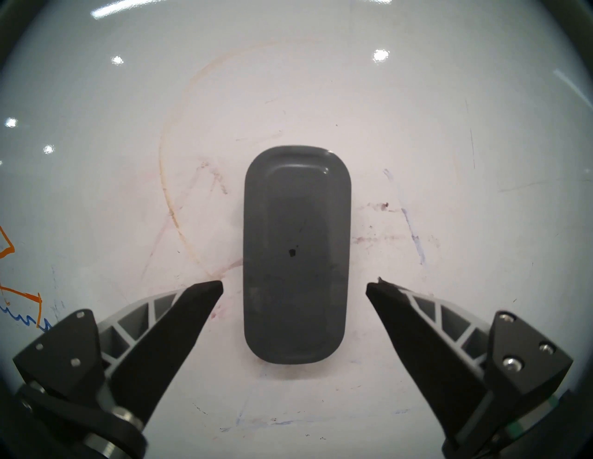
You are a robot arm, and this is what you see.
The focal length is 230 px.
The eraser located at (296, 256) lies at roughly 0.119 m from the camera.
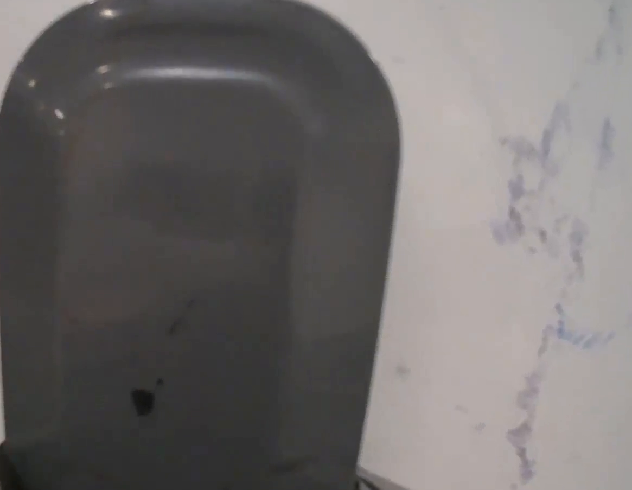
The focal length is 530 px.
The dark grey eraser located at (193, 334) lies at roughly 0.073 m from the camera.
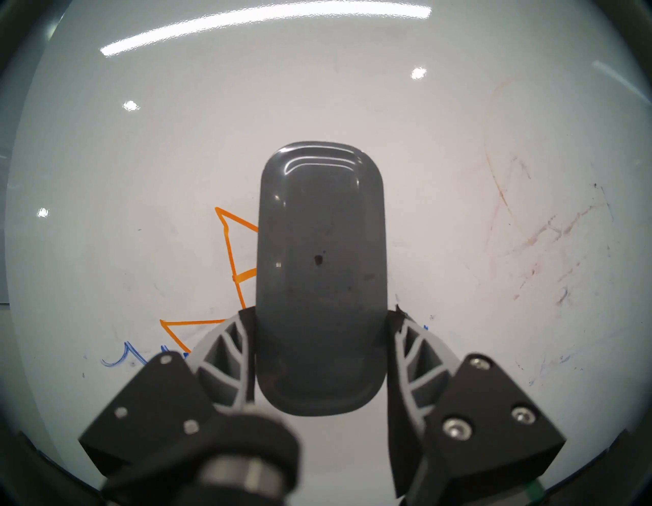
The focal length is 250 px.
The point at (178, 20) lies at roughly 0.174 m from the camera.
